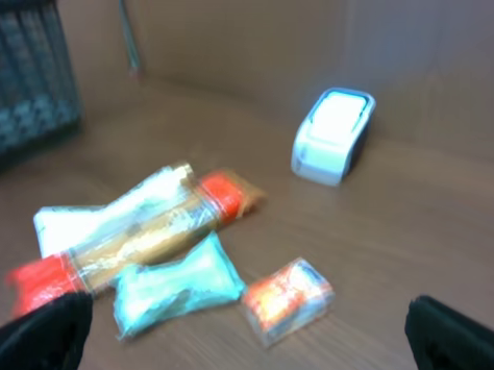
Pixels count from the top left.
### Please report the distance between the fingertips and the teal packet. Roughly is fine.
Looks like 271 millimeters.

